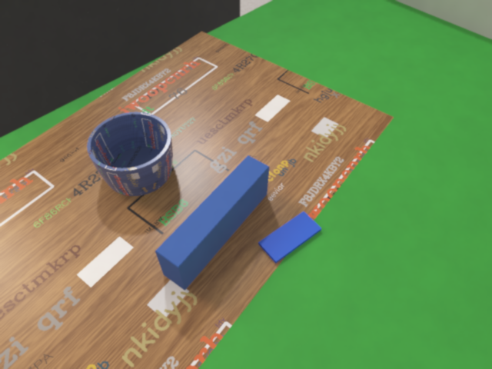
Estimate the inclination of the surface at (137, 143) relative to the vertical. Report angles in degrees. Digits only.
12
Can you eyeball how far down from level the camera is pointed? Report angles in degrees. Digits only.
52
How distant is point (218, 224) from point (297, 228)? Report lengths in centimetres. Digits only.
10.9
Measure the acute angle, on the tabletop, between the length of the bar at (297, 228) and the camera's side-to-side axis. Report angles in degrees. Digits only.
38
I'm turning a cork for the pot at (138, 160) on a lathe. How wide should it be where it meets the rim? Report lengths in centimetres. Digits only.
9.6
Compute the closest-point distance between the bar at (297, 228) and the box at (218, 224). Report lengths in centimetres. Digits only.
3.3
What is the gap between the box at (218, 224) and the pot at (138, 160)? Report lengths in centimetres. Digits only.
8.3
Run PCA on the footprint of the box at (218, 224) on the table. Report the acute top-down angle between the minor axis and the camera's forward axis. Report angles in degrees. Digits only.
54
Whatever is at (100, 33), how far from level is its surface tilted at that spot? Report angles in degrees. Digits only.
90
